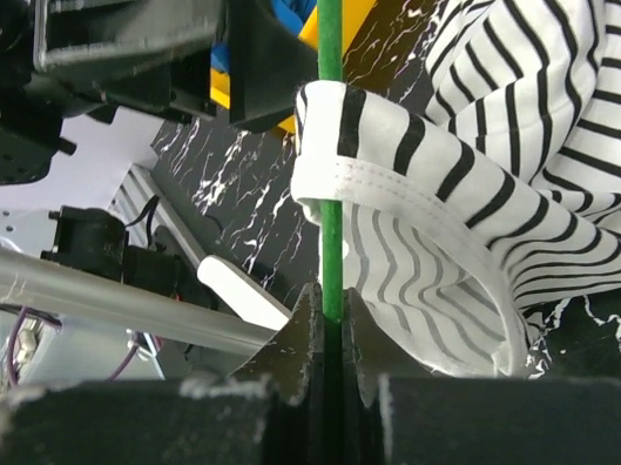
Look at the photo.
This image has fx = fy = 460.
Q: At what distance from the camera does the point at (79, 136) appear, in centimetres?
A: About 73.9 cm.
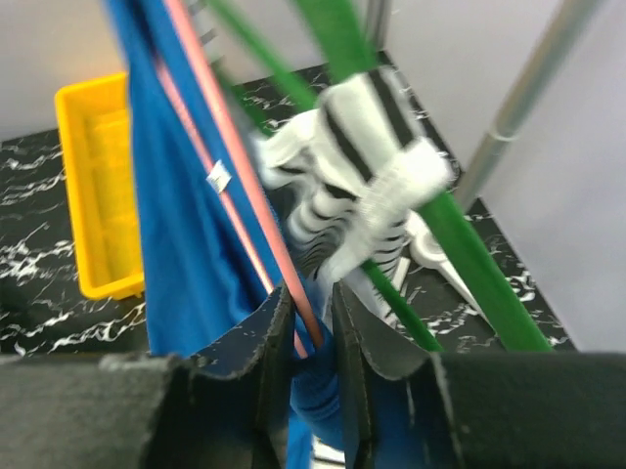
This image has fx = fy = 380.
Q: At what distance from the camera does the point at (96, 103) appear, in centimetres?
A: About 63.0 cm.
